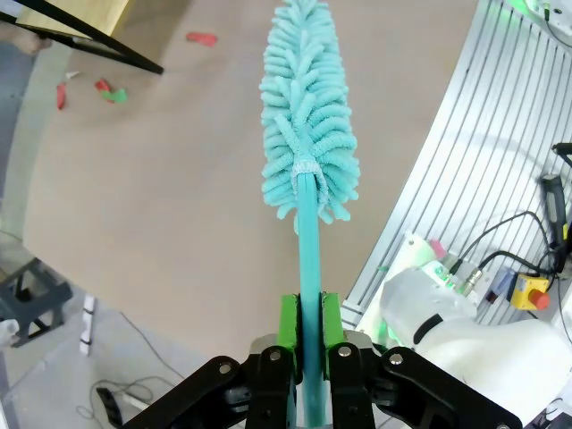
Query: At what distance from the camera does pixel (324, 281) appear, in inches? Tell me briefly.
Result: Looks like 19.0 in.
Query: Camera distance of pixel (478, 154), in inches? Tell me briefly.
Result: 22.3 in.
Query: depth from camera for pixel (490, 253)
Give it in inches. Tell me briefly.
Result: Depth: 23.6 in.
Query: Pixel (136, 407) and pixel (167, 234): which of them is farther from the lens? Answer in a sentence.
Result: Pixel (136, 407) is the farther one.
Query: Which is the more faraway one, pixel (342, 164) or pixel (444, 356)? Tell me briefly.
Result: Pixel (444, 356), I'd say.
Query: Please give distance of pixel (444, 356) from pixel (490, 253). Give it in inches. Answer in a sentence.
Result: My estimate is 13.1 in.
Query: How far apart, point to point, are pixel (136, 407) and pixel (478, 154), in inches? Tell me briefly.
Result: Just about 85.4 in.
